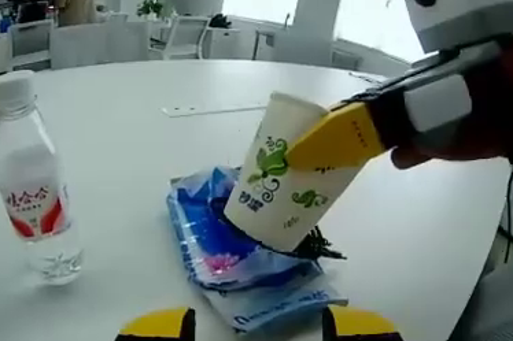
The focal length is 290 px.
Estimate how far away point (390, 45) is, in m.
2.413
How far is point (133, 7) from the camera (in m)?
4.642
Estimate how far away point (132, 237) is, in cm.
27.2
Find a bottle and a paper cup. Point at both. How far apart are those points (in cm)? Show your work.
Bottle: at (26, 169), depth ≈ 14.2 cm
Paper cup: at (276, 203), depth ≈ 15.5 cm
Offset across the image ≈ 16.0 cm
Depth offset = 15.5 - 14.2 = 1.3 cm
Straight-line distance = √(offset across the image² + depth offset²) = √(16.0² + 1.3²) = 16.1 cm
